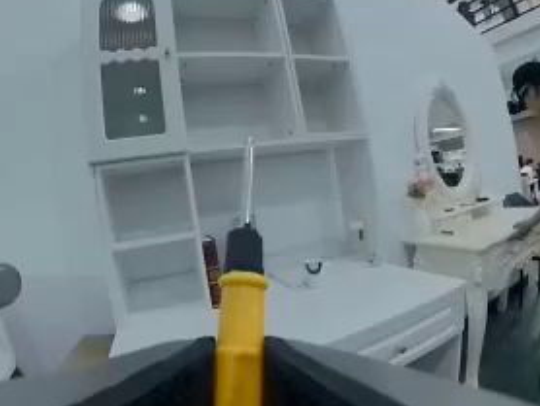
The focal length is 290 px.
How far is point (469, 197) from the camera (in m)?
1.578
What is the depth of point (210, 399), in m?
0.096
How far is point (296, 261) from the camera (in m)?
1.256
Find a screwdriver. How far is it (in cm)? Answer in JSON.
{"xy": [237, 383], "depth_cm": 9.6}
